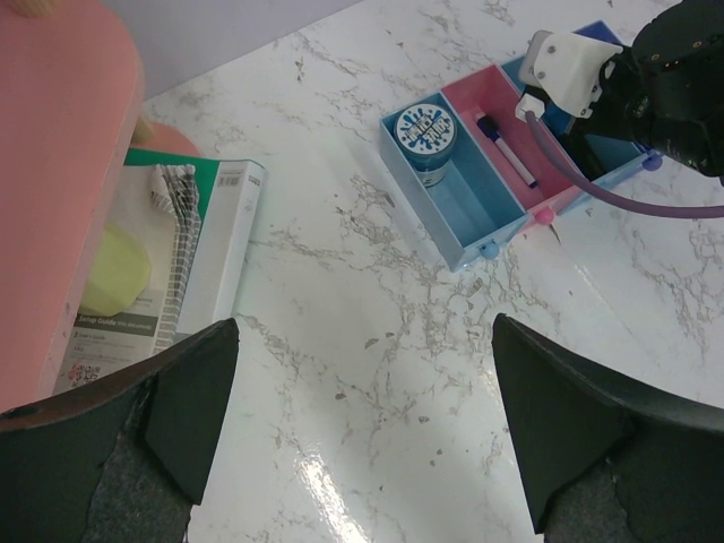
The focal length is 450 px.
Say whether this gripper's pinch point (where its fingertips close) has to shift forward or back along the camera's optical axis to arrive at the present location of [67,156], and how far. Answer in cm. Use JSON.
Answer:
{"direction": "forward", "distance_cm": 14.1}

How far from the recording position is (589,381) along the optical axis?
0.091 meters

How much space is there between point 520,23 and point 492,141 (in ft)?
0.654

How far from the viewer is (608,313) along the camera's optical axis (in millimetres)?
475

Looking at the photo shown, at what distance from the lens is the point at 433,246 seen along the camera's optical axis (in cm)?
49.1

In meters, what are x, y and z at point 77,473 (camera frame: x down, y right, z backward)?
(0.031, -0.045, -0.068)

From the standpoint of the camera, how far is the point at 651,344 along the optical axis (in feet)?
1.533

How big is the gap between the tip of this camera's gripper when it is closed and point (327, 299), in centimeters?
32.3

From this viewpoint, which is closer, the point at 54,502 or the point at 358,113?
the point at 54,502

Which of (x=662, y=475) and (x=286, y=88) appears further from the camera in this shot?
(x=286, y=88)

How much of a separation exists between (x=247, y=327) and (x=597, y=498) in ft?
1.350

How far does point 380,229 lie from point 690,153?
0.935 feet

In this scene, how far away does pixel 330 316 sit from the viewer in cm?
46.4

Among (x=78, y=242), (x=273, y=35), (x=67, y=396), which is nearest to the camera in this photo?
(x=67, y=396)

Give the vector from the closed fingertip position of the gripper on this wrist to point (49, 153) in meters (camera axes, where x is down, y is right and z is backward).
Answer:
(-0.098, -0.210, -0.141)

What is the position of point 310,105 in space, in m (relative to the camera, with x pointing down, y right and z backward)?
(-0.204, -0.070, -0.539)

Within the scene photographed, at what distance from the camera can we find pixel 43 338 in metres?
0.257

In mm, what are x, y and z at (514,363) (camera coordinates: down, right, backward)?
(26, 42, -129)

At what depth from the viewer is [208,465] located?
12.4 cm

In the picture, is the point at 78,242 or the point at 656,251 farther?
the point at 656,251

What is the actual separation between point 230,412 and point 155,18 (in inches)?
16.24

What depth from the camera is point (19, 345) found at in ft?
0.837

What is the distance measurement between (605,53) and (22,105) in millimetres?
440

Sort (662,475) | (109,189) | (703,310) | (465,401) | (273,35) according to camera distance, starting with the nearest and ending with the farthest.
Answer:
(662,475), (109,189), (465,401), (703,310), (273,35)

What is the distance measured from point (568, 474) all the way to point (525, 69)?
36.2cm

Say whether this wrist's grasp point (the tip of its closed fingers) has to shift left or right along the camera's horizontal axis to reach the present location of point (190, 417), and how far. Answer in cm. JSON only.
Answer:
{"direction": "left", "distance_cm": 4.3}

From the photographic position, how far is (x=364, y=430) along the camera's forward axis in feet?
1.419
